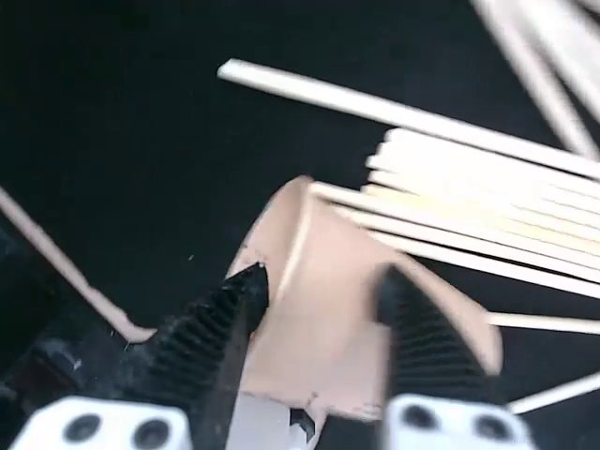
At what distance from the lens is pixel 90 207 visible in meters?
0.18

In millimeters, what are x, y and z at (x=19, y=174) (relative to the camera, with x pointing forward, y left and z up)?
(174, 112, 19)

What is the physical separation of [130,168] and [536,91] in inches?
6.04

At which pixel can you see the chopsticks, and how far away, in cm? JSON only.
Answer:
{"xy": [487, 187], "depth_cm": 16.4}

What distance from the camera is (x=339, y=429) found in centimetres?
22.8

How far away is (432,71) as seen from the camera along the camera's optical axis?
14.9 centimetres

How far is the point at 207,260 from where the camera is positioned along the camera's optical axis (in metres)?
0.19

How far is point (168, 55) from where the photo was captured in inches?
5.94

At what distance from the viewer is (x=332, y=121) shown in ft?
0.52

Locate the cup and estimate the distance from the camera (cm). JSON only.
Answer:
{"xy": [329, 309], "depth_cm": 13.5}

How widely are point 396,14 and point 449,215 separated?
0.253 feet

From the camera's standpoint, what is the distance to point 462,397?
0.273 ft

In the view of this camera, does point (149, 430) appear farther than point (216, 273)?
No

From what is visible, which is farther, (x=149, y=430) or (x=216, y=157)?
(x=216, y=157)

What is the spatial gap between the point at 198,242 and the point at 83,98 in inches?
2.76

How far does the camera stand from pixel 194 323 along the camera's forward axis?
10.7 cm

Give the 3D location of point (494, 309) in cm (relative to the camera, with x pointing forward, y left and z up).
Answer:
(18.8, -8.8, -3.9)

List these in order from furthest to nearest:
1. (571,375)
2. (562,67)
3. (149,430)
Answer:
(571,375) > (562,67) > (149,430)

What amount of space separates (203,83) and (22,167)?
0.08 metres
